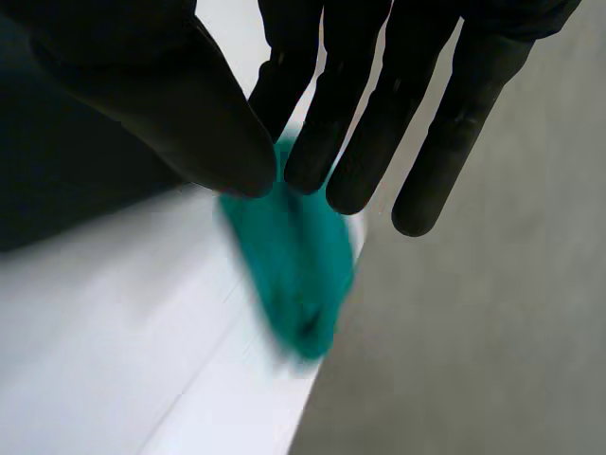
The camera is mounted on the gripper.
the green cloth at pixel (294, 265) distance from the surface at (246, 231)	47 mm
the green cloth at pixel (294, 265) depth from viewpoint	298 mm
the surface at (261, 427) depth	293 mm
